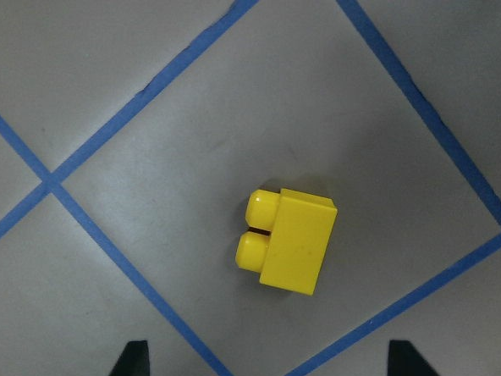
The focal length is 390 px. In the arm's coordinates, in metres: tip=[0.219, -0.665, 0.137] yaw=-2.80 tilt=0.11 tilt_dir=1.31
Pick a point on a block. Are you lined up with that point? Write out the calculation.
Block: at (283, 247)
Where the gripper would land: (270, 258)
Error right in the picture ≈ 0.008 m
Error up in the picture ≈ 0.008 m
Picture right, in the arm's axes = (cos(yaw), sin(yaw)) = (cos(-2.80), sin(-2.80)) = (-0.942, -0.335)
Picture up, in the arm's axes = (-sin(yaw), cos(yaw)) = (0.335, -0.942)
Move = error right × picture right + error up × picture up = 0.008 × (-0.942, -0.335) + 0.008 × (0.335, -0.942) = (-0.005, -0.010) m
Goal = tip + move = (0.219, -0.665) + (-0.005, -0.010) = (0.214, -0.675) m
Distance to move = √((-0.005)² + (-0.010)²) = 0.011 m
Lined up (within 0.02 m)? 0.011 < 0.02, so yes
